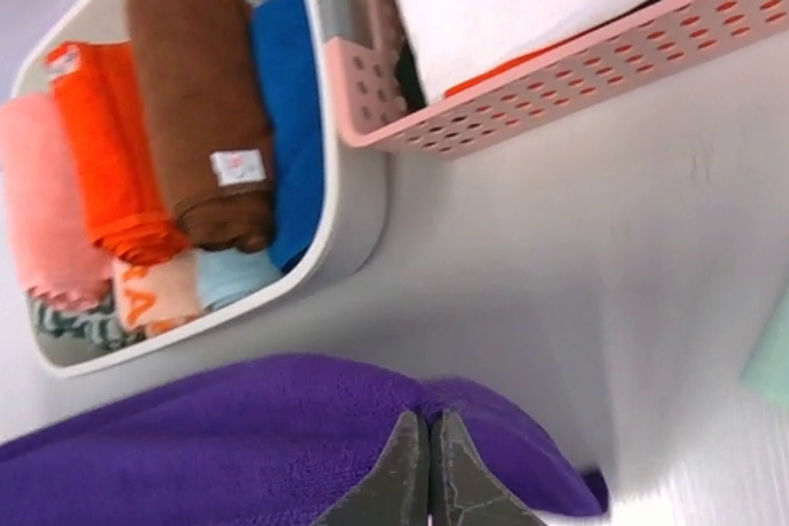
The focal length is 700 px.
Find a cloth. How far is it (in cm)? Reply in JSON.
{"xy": [187, 15], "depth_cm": 39.6}
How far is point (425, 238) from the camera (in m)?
0.438
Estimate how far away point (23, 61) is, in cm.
59.0
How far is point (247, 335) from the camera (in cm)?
53.3
